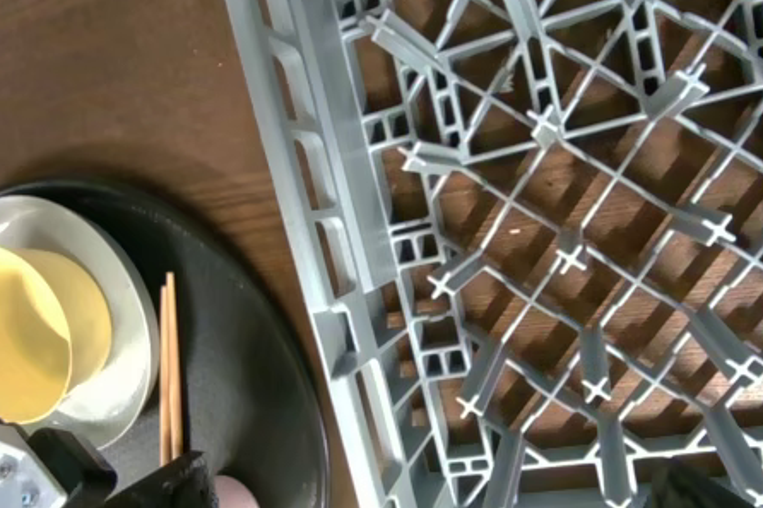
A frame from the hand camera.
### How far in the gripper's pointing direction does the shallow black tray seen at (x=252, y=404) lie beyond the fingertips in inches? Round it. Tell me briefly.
9 inches or so.

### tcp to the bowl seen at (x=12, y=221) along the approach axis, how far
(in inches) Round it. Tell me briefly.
Estimated 12 inches.

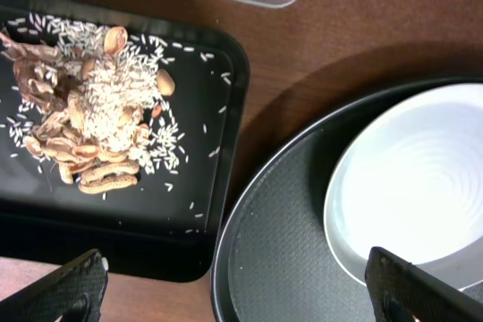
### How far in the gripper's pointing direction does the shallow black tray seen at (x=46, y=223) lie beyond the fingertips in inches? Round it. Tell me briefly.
5 inches or so.

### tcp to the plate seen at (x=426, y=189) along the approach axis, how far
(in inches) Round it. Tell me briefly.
Estimated 6 inches.

